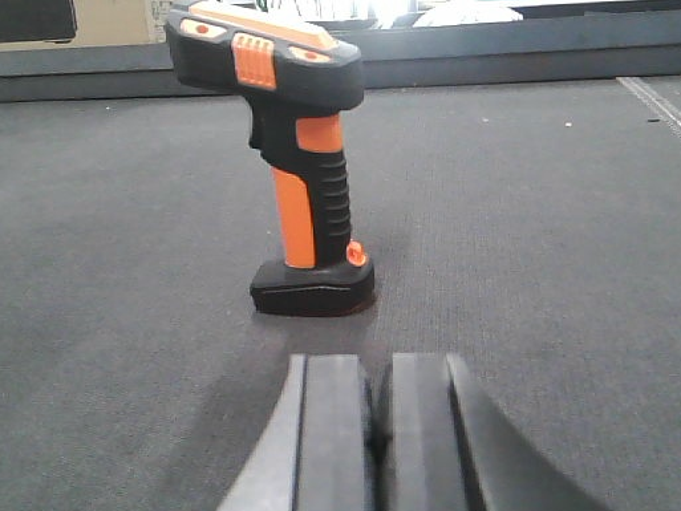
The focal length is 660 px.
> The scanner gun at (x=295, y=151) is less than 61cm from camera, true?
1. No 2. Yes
2.
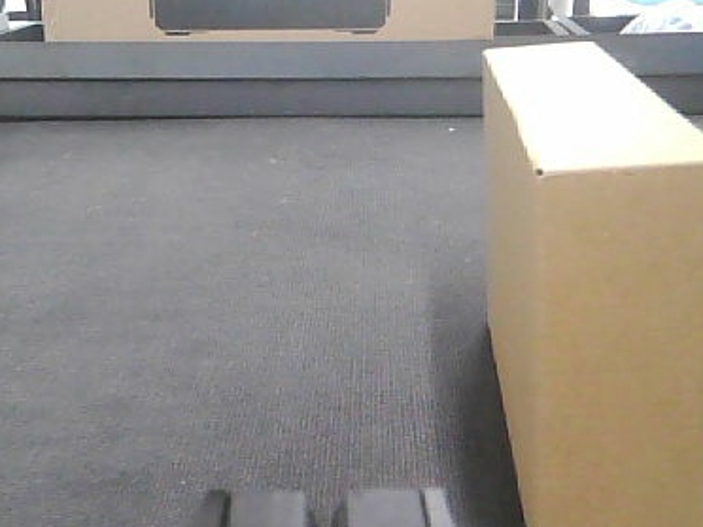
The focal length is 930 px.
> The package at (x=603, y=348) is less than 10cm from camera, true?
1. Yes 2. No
2.
